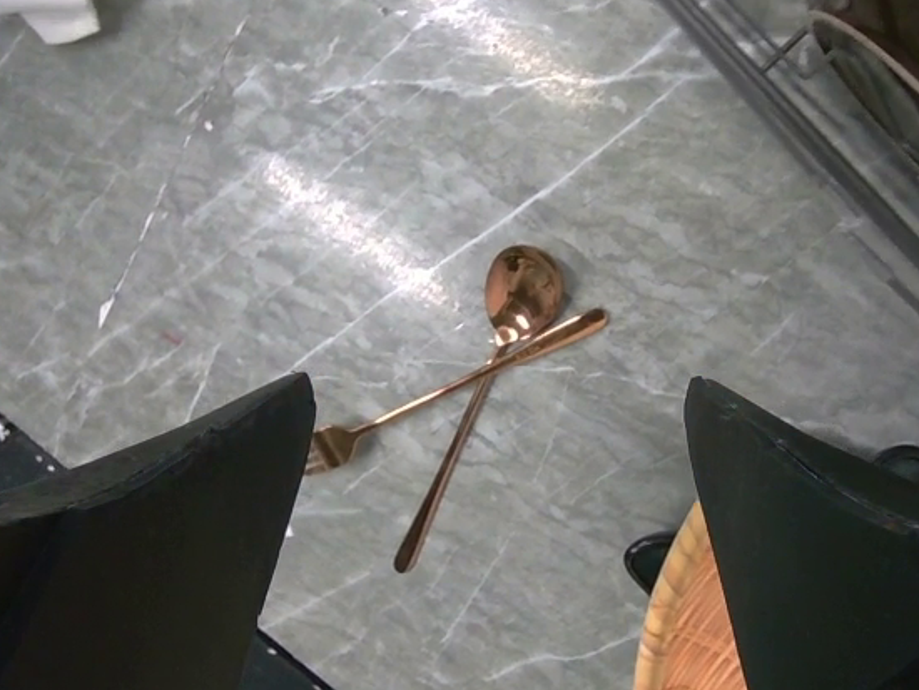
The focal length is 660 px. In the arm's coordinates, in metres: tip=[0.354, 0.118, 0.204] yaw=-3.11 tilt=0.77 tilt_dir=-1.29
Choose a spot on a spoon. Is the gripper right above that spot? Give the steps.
Spoon: pixel (523, 289)
Going straight down, the gripper lands at: (602, 299)
Error right in the picture ≈ -0.034 m
Error up in the picture ≈ 0.006 m
Picture right, in the arm's axes = (cos(yaw), sin(yaw)) = (cos(-3.11), sin(-3.11)) = (-1.000, -0.032)
Picture up, in the arm's axes = (-sin(yaw), cos(yaw)) = (0.032, -1.000)
Move = error right · picture right + error up · picture up = -0.034 · (-1.000, -0.032) + 0.006 · (0.032, -1.000) = (0.034, -0.005) m
Goal = tip + move = (0.354, 0.118) + (0.034, -0.005) = (0.388, 0.113) m
Distance to move = √(0.034² + (-0.005)²) = 0.034 m
Lined up (within 0.02 m)? 0.034 ≥ 0.02, so no
